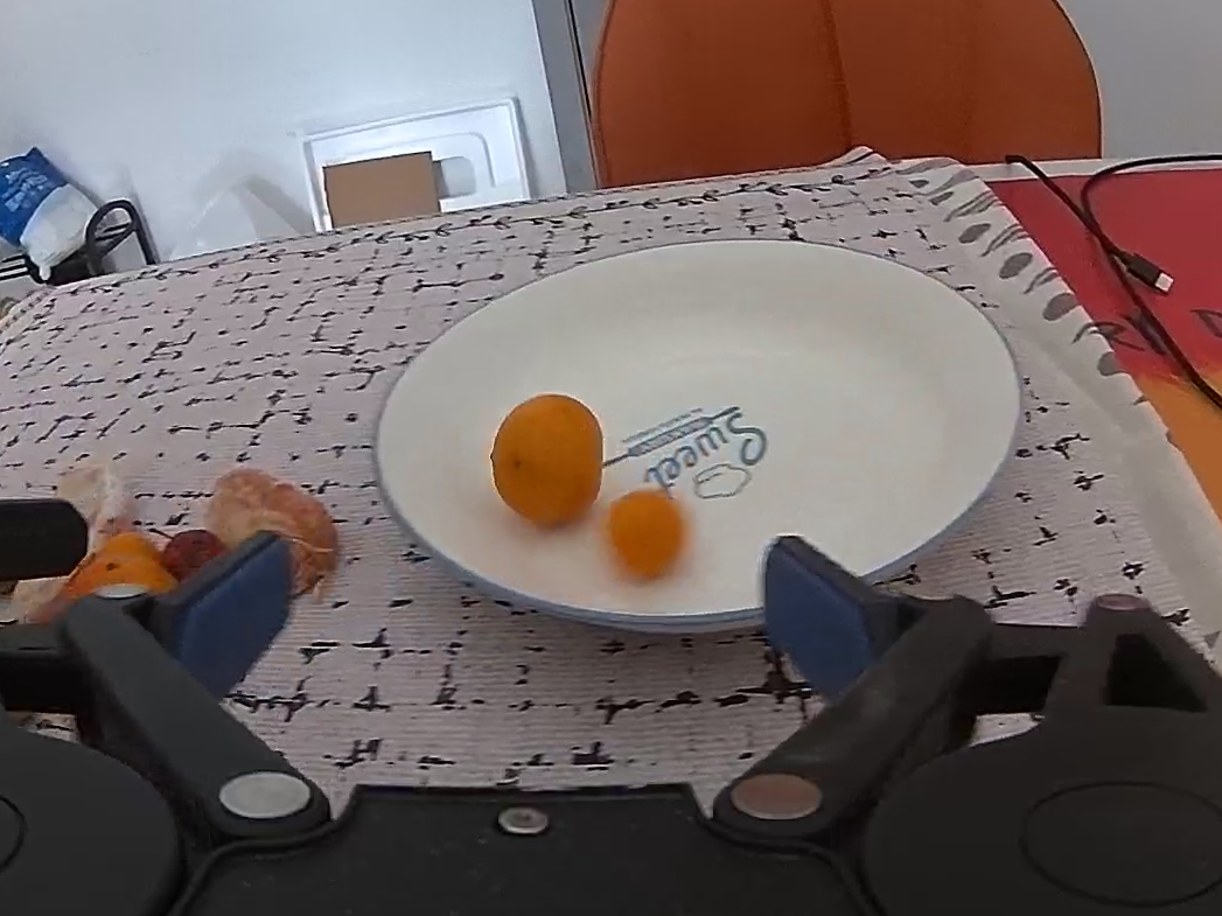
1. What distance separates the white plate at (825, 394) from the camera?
11.7 in
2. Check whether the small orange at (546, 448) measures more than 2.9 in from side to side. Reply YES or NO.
NO
